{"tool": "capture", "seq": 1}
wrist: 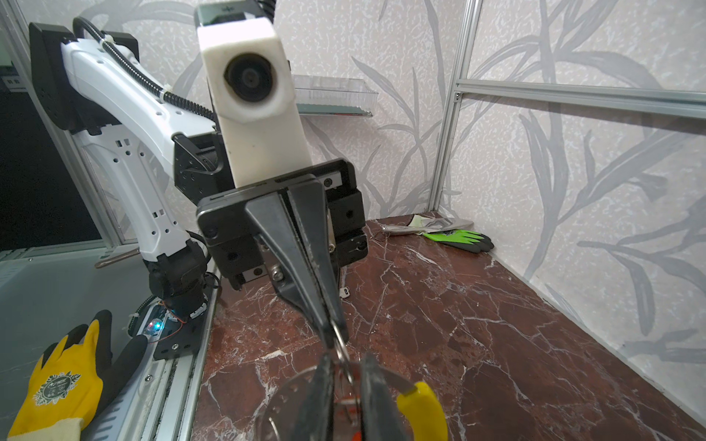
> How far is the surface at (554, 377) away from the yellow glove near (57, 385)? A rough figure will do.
~764 millimetres.
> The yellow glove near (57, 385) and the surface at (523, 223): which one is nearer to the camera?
The yellow glove near (57, 385).
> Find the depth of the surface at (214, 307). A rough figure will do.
~525 millimetres.
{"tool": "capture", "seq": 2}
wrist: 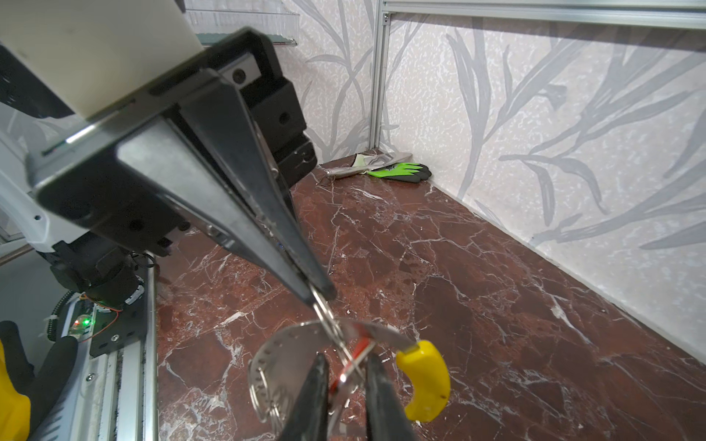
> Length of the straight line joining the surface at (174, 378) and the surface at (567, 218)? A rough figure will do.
~742 millimetres.
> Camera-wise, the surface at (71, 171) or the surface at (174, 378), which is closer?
The surface at (71, 171).
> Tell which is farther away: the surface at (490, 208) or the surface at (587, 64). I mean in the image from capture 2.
The surface at (490, 208).
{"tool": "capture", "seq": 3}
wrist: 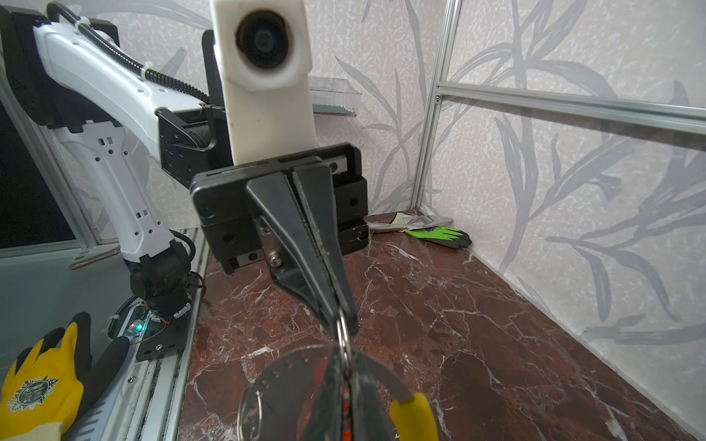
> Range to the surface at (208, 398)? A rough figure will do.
~379 millimetres.
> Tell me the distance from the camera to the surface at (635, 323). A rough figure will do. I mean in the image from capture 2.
~417 millimetres.
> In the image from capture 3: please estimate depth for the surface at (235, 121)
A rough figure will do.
~132 millimetres.
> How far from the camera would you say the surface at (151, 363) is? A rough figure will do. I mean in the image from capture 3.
~417 millimetres.
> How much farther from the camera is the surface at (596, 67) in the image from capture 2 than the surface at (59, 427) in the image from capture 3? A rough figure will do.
91 millimetres.
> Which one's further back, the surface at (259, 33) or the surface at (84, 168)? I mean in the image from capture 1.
The surface at (84, 168).
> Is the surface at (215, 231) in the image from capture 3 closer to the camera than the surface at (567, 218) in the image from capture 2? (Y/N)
Y.
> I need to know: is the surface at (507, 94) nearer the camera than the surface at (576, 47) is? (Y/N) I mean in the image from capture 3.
N.
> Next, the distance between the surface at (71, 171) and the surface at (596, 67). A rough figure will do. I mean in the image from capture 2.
~638 millimetres.
